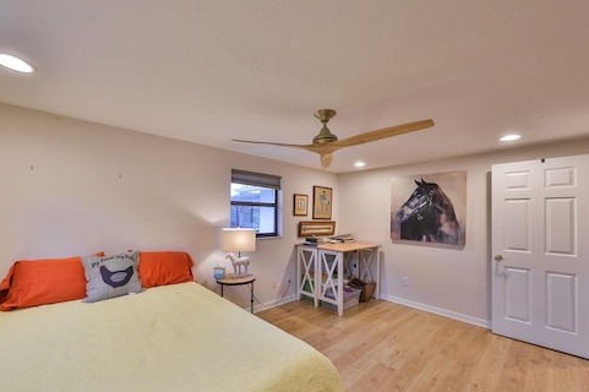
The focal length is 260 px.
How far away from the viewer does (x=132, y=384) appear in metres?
0.98

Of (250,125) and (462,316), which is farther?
(462,316)

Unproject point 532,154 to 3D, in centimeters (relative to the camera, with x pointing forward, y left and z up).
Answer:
(314, -269, 44)

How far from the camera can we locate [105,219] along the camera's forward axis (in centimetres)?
235

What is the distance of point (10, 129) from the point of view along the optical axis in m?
1.94

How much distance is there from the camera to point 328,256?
3862mm

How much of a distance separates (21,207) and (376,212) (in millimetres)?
4349

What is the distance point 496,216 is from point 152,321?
12.1 ft

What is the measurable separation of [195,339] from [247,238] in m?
1.69

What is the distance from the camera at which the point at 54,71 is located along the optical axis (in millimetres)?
1496

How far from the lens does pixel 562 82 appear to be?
1.69m

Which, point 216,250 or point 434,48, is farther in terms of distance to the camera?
point 216,250

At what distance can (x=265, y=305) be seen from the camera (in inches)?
141

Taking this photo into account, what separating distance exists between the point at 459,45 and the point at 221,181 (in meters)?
2.66

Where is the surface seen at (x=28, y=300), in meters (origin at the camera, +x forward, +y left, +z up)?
(1.72, 1.97, -0.78)

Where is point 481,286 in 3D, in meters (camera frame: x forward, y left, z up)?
(3.34, -2.35, -1.17)

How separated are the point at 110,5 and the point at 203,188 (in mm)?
2209

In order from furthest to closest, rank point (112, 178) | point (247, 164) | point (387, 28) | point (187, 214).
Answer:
point (247, 164), point (187, 214), point (112, 178), point (387, 28)

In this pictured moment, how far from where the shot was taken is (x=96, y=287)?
1.93 metres

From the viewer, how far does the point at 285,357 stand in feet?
3.99

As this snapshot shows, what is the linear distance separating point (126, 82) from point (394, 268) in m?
4.09

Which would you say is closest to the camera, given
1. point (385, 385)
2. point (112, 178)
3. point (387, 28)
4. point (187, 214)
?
point (387, 28)
